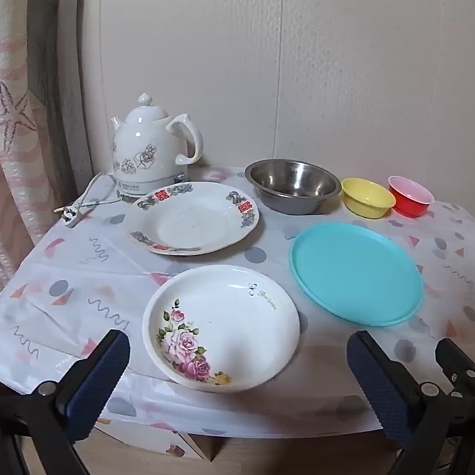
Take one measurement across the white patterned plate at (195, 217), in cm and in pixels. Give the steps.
Physical span ~ 19.6 cm
Edge pixels: (125, 227), (258, 210)
Apparent span = sqrt((258 - 125)**2 + (227 - 210)**2) = 134 px
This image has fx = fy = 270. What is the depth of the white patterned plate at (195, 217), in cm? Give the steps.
Depth = focal length * physical span / apparent span = 270 * 19.6 / 134 = 39.5 cm
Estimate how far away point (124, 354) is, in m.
0.10
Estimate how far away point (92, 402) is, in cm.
6.9
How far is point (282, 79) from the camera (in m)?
0.47
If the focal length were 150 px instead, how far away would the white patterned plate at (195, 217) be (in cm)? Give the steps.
Depth = focal length * physical span / apparent span = 150 * 19.6 / 134 = 21.9 cm
